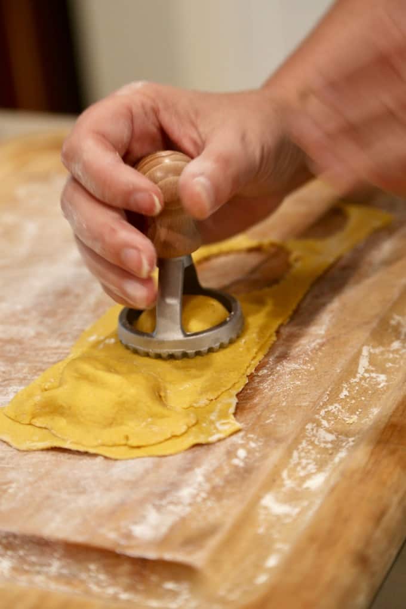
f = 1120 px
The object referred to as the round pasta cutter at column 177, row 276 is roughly 3.9 inches long.
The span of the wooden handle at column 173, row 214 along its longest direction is 2.0 inches.
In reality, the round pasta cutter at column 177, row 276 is 2.2 inches wide.
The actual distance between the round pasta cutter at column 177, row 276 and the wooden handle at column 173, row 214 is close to 1.3 inches.
